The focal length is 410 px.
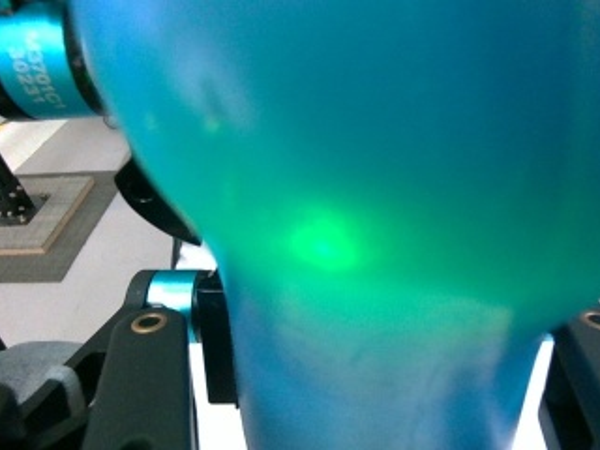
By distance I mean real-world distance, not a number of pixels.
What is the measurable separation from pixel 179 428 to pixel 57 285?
1360 mm

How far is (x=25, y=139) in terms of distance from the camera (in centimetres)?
195.7

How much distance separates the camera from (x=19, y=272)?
1.259 metres

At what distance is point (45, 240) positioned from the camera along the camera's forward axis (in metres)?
1.339

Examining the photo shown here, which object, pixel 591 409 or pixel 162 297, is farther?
pixel 162 297

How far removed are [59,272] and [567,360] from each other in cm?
142.0

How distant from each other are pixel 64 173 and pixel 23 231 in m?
0.384

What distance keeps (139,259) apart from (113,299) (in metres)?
0.158

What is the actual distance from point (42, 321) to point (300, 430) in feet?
4.165

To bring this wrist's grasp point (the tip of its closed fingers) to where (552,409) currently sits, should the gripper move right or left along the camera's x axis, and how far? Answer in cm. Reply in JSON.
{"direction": "right", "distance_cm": 3.4}

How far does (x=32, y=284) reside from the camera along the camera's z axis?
1218 mm

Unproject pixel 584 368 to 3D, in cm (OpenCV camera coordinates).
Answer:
(4.4, 2.2, 6.3)

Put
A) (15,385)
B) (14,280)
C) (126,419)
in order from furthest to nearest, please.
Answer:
(14,280), (15,385), (126,419)

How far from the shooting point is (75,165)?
174.5cm

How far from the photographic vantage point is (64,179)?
1.625 meters

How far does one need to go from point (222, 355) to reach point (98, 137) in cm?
211.0

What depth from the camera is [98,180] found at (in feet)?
5.372

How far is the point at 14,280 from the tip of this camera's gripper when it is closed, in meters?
1.435

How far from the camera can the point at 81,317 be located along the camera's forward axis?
110.4cm

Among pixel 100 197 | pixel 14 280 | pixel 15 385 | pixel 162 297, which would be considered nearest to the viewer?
pixel 162 297

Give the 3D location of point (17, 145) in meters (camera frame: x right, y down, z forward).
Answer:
(-1.323, -0.375, 1.914)

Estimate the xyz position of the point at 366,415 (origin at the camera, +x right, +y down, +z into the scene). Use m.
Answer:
(0.011, 0.031, 0.066)

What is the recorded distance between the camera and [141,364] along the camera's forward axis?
0.205 ft

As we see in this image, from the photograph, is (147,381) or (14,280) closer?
(147,381)

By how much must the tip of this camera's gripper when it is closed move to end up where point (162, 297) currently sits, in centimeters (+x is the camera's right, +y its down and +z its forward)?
(-4.0, 0.9, -2.5)

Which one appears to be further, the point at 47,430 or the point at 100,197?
the point at 100,197

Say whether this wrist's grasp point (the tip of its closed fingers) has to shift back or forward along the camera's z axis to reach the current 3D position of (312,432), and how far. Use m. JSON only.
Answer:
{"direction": "back", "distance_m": 0.041}
